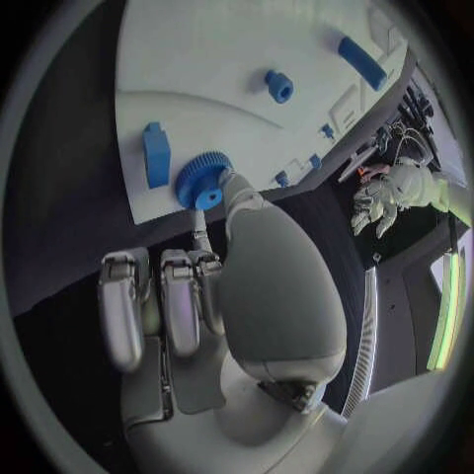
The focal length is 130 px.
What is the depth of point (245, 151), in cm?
13.1
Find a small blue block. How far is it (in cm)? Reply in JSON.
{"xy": [157, 150], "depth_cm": 5.2}
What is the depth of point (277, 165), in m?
0.198
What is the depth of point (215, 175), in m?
0.113
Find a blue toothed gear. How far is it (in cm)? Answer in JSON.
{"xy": [197, 187], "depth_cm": 11.3}
